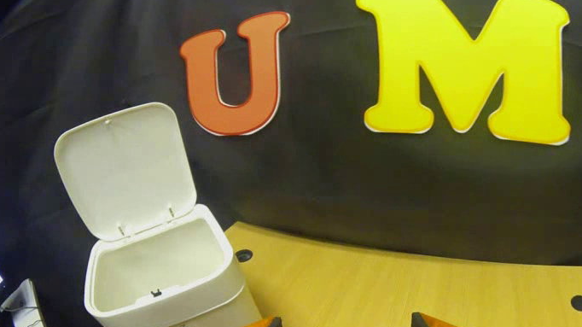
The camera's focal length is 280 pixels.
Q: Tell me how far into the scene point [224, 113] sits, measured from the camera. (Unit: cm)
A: about 66.7 centimetres
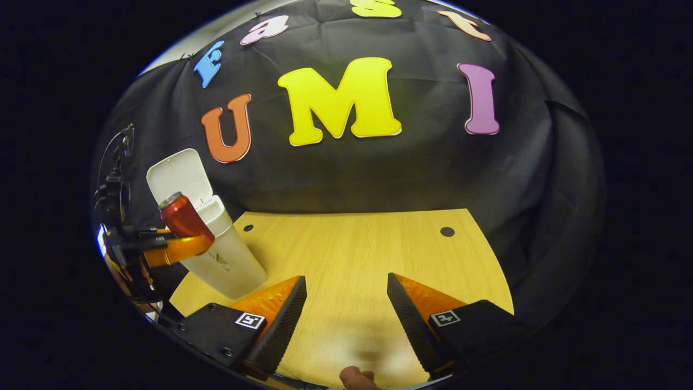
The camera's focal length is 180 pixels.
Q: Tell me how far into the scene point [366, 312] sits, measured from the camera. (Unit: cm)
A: about 33.3 centimetres
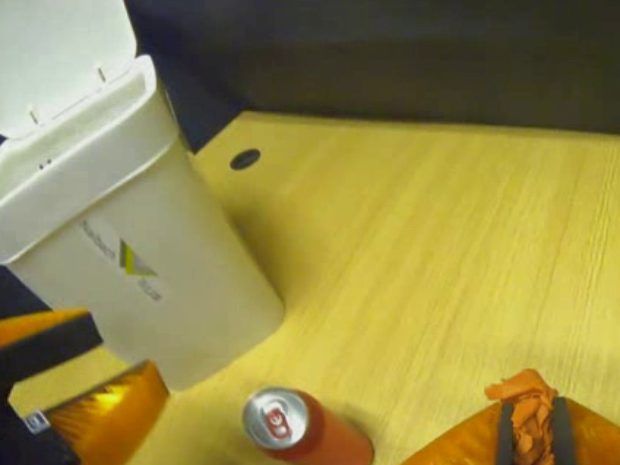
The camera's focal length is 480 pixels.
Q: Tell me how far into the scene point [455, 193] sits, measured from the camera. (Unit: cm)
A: about 54.1 centimetres
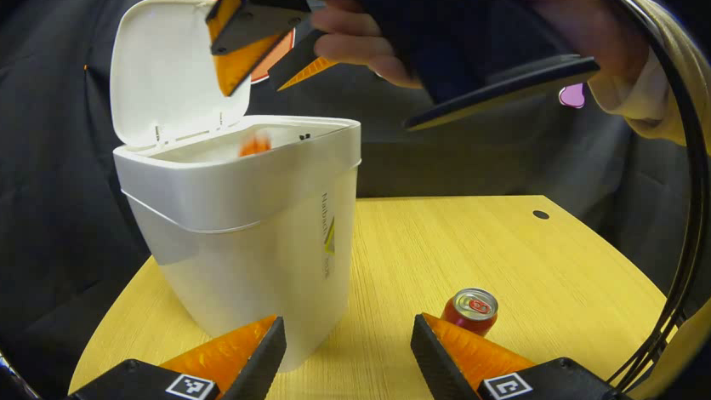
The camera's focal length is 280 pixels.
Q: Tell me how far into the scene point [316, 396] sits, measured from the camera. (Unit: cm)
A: about 22.2 centimetres
